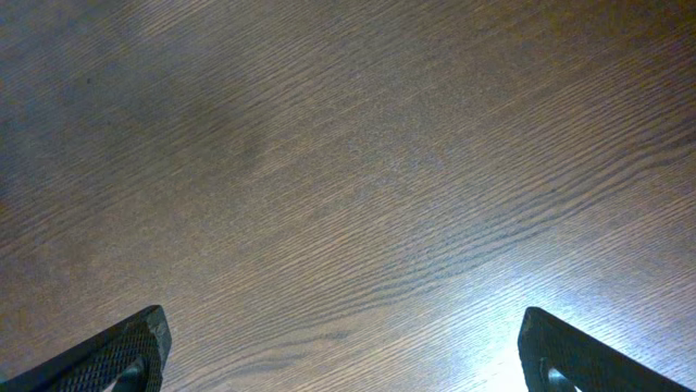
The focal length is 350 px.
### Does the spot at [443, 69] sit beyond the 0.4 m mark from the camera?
nope

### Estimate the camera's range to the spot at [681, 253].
about 25.4 cm

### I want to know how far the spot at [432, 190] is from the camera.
about 26.4 cm

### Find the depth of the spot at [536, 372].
about 8.6 cm

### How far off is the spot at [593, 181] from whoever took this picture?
about 25.9 cm

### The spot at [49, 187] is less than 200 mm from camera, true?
nope

